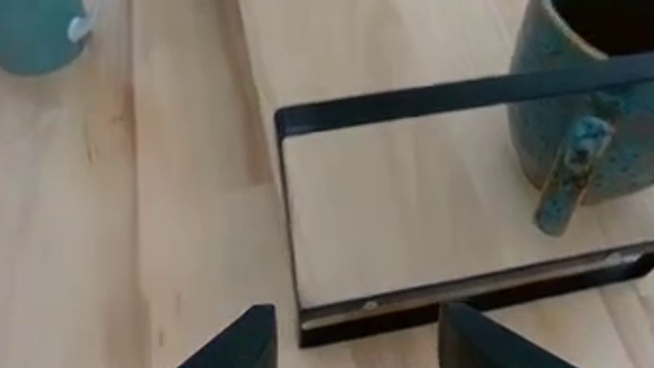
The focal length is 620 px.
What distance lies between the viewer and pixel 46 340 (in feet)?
1.115

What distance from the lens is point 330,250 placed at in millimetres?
319

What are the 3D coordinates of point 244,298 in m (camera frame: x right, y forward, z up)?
(-0.047, 0.354, -0.066)

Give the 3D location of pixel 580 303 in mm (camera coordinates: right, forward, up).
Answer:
(142, 350, -67)

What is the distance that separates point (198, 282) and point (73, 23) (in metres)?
0.219

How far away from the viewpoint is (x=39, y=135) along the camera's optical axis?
0.425 meters

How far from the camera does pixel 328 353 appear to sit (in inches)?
13.16

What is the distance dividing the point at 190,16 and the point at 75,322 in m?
0.258

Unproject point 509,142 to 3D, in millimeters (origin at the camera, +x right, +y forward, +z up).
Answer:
(103, 359, 23)

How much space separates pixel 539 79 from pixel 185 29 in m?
0.344

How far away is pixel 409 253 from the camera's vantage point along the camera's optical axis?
1.040 ft

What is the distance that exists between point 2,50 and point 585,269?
1.321 ft

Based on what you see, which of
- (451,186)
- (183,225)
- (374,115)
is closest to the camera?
(374,115)

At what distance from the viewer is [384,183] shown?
13.54 inches

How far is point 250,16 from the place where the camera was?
0.422 metres

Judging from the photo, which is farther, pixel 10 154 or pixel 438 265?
pixel 10 154

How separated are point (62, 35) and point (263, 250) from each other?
0.222 meters

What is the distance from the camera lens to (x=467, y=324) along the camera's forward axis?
0.096 meters

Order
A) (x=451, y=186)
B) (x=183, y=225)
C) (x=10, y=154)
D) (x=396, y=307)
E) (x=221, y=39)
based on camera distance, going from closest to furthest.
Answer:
(x=396, y=307), (x=451, y=186), (x=183, y=225), (x=10, y=154), (x=221, y=39)

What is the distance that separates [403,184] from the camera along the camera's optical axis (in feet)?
1.125

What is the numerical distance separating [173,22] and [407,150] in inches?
9.27

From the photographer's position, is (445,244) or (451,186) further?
(451,186)

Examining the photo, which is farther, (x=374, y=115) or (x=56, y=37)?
(x=56, y=37)
